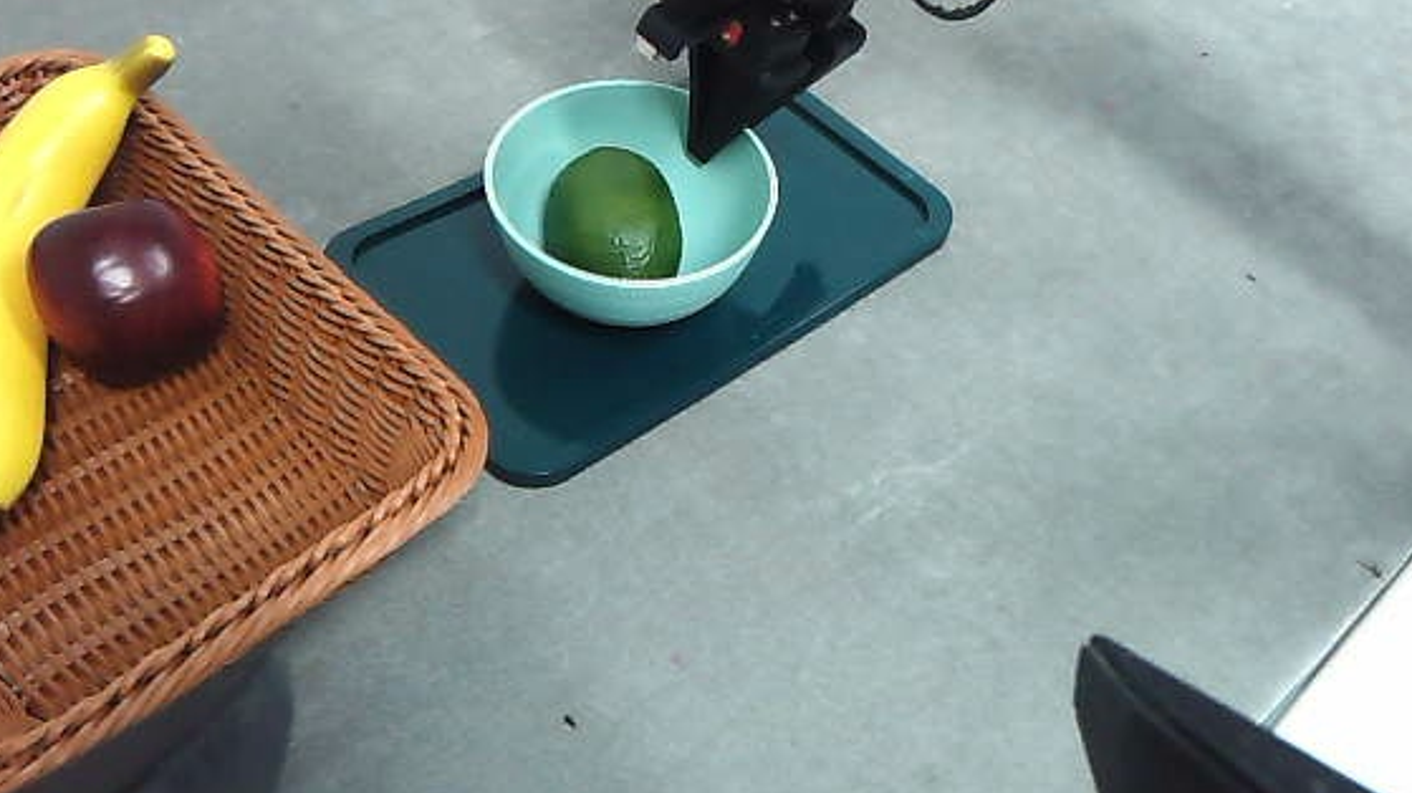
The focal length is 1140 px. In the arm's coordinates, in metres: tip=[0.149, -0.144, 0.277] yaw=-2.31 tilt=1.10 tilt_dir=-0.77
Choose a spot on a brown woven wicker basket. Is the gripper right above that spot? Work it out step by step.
Brown woven wicker basket: at (200, 506)
Where the gripper would land: below the image
Error right in the image ≈ -0.166 m
Error up in the image ≈ 0.192 m
Image right, in the arm's axes = (cos(yaw), sin(yaw)) = (cos(-2.31), sin(-2.31)) = (-0.674, -0.739)
Image up, in the arm's axes = (-sin(yaw), cos(yaw)) = (0.739, -0.674)
Move = error right × image right + error up × image up = -0.166 × (-0.674, -0.739) + 0.192 × (0.739, -0.674) = (0.254, -0.007) m
Goal = tip + move = (0.149, -0.144) + (0.254, -0.007) = (0.403, -0.151) m
Distance to move = √(0.254² + (-0.007)²) = 0.254 m
Lined up (within 0.02 m)? 0.254 ≥ 0.02, so no
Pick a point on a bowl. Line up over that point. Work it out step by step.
Bowl: at (723, 195)
Where the gripper would land: below the image
Error right in the image ≈ 0.026 m
Error up in the image ≈ 0.350 m
Image right, in the arm's axes = (cos(yaw), sin(yaw)) = (cos(-2.31), sin(-2.31)) = (-0.674, -0.739)
Image up, in the arm's axes = (-sin(yaw), cos(yaw)) = (0.739, -0.674)
Move = error right × image right + error up × image up = 0.026 × (-0.674, -0.739) + 0.350 × (0.739, -0.674) = (0.241, -0.255) m
Goal = tip + move = (0.149, -0.144) + (0.241, -0.255) = (0.390, -0.399) m
Distance to move = √(0.241² + (-0.255)²) = 0.351 m
Lined up to begin with (within 0.02 m)? 0.351 ≥ 0.02, so no
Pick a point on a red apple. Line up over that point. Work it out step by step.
Red apple: at (122, 271)
Where the gripper would land: below the image
Error right in the image ≈ -0.192 m
Error up in the image ≈ 0.247 m
Image right, in the arm's axes = (cos(yaw), sin(yaw)) = (cos(-2.31), sin(-2.31)) = (-0.674, -0.739)
Image up, in the arm's axes = (-sin(yaw), cos(yaw)) = (0.739, -0.674)
Move = error right × image right + error up × image up = -0.192 × (-0.674, -0.739) + 0.247 × (0.739, -0.674) = (0.312, -0.025) m
Goal = tip + move = (0.149, -0.144) + (0.312, -0.025) = (0.461, -0.169) m
Distance to move = √(0.312² + (-0.025)²) = 0.313 m
Lined up to begin with (within 0.02 m)? 0.313 ≥ 0.02, so no
